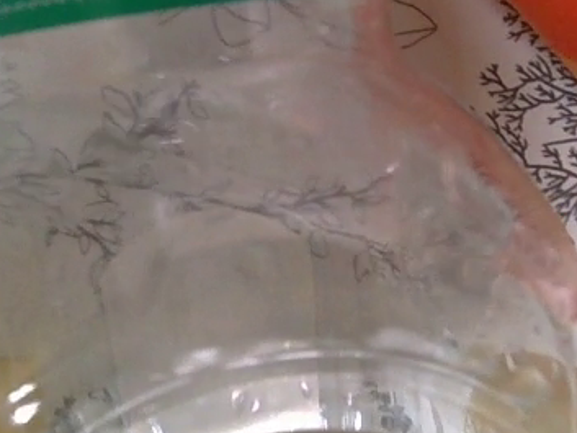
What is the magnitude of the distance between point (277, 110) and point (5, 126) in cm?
3.8

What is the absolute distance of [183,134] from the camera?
88 millimetres

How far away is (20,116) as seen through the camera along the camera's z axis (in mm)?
84

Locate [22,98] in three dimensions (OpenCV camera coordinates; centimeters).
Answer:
(-3.7, -1.6, 8.4)

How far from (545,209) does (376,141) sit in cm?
3.4

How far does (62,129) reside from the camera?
84 mm

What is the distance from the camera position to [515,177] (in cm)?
10.3

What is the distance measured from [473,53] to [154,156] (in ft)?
0.167

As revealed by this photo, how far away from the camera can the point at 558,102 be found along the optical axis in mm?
103

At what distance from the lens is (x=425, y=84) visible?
97 millimetres

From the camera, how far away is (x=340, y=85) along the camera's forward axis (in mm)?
92

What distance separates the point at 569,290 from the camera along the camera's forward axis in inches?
4.36

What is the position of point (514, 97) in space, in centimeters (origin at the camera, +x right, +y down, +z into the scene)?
(3.5, -1.9, 10.1)

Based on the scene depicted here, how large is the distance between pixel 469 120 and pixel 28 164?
6.6 cm

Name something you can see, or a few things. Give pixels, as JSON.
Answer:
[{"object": "clear green-labelled bottle", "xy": [205, 167]}]
